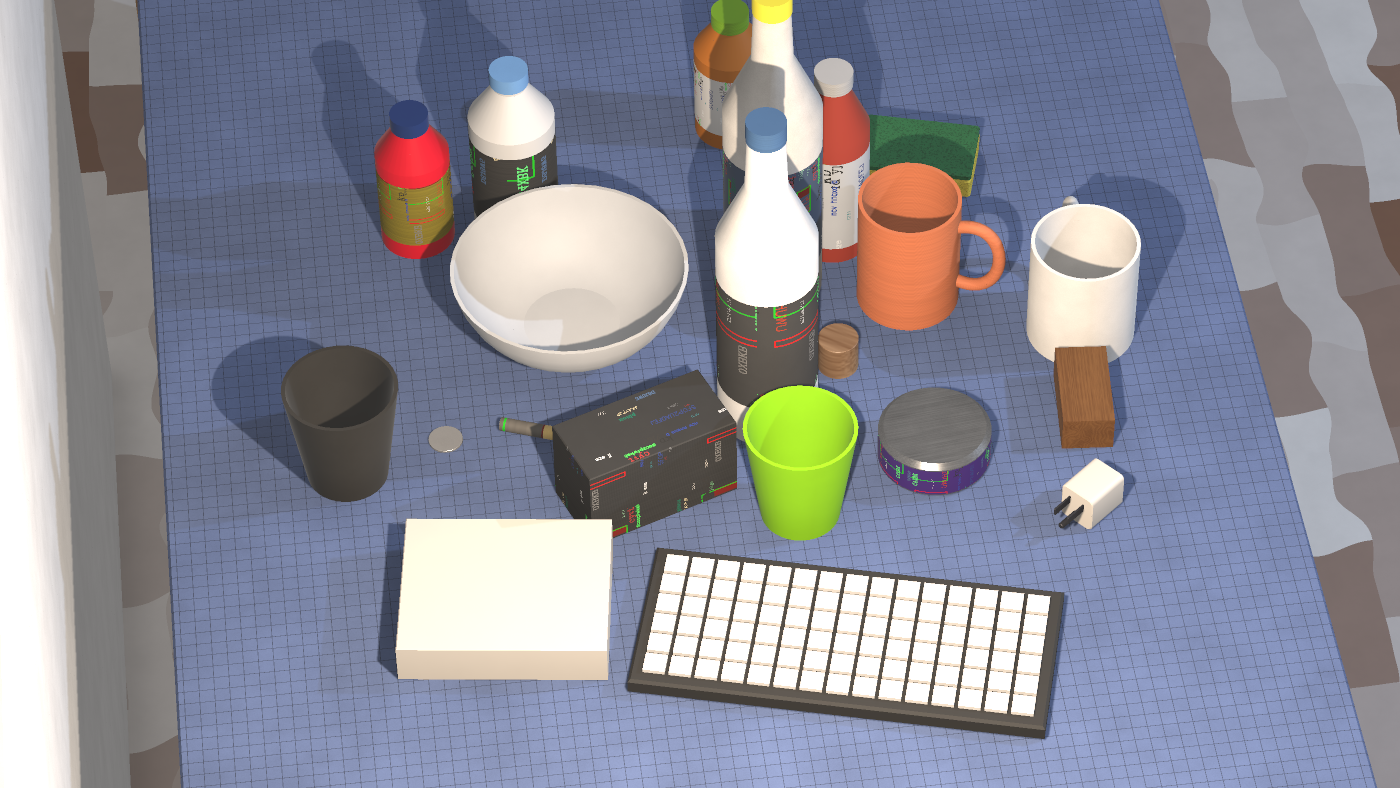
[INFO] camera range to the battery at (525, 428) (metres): 3.54
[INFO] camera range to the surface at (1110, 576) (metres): 3.44
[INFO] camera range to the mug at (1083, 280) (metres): 3.52
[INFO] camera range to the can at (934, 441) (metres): 3.49
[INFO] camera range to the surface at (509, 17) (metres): 3.86
